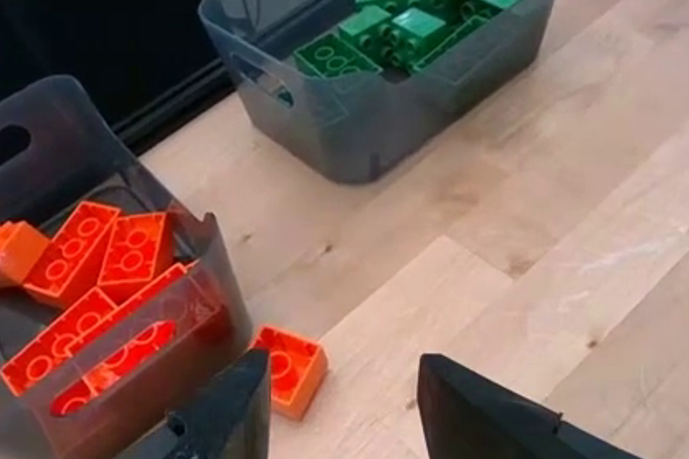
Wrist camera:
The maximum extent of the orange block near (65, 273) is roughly 6.5 cm.
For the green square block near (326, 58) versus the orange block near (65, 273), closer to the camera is the orange block.
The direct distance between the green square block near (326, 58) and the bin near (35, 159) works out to 19.5 cm.
